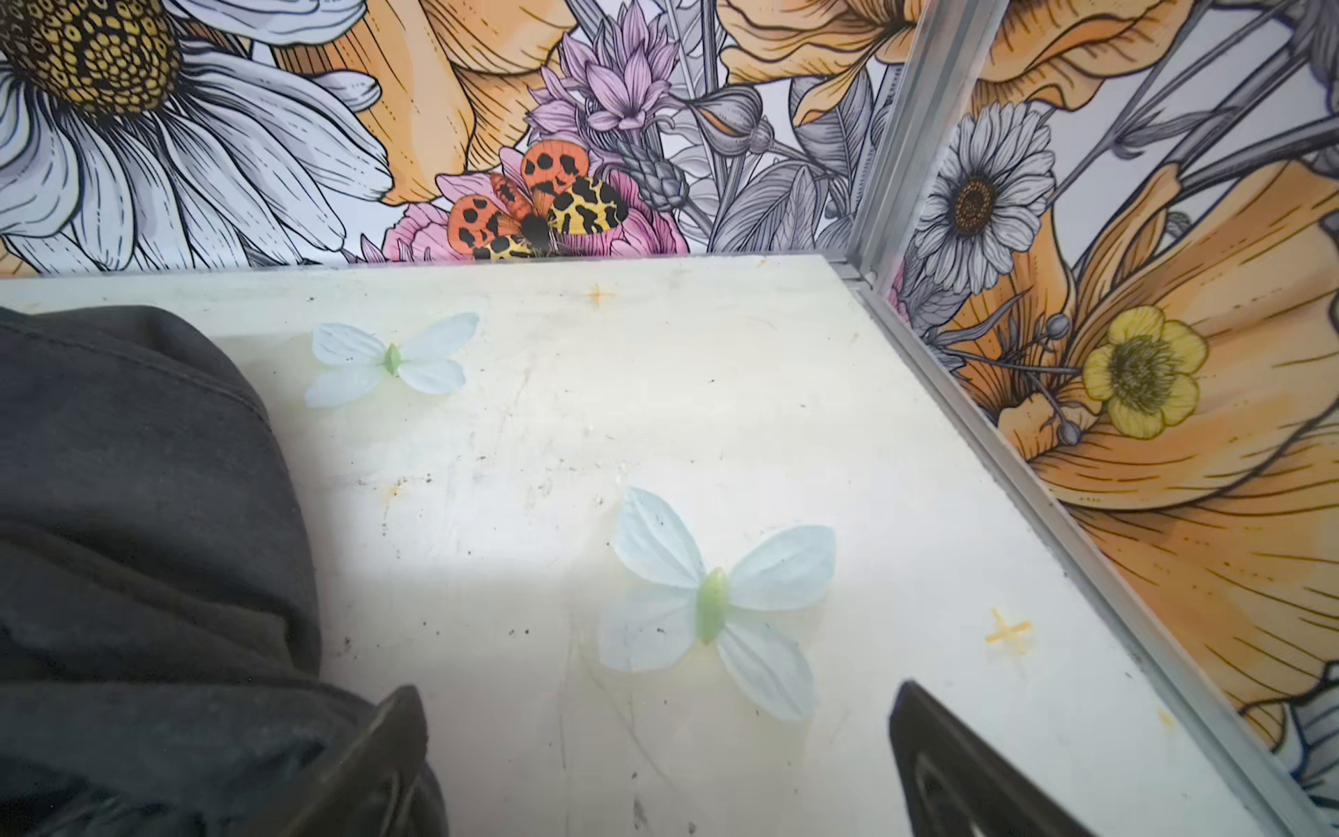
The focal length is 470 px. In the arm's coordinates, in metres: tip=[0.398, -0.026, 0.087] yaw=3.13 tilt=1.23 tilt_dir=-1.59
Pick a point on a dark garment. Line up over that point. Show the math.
Dark garment: pixel (164, 702)
Spot straight below the gripper: (644, 794)
Offset right in the image ≈ -0.100 m
Offset up in the image ≈ 0.003 m
Image right, in the arm's axes = (cos(yaw), sin(yaw)) = (cos(3.13), sin(3.13)) = (-1.000, 0.012)
Image up, in the arm's axes = (-sin(yaw), cos(yaw)) = (-0.012, -1.000)
Move = offset right · image right + offset up · image up = -0.100 · (-1.000, 0.012) + 0.003 · (-0.012, -1.000) = (0.100, -0.004) m
Goal = tip + move = (0.398, -0.026) + (0.100, -0.004) = (0.498, -0.030) m
Distance to move = √(0.100² + (-0.004)²) = 0.100 m
Lined up before the move (within 0.02 m)? 0.100 ≥ 0.02, so no
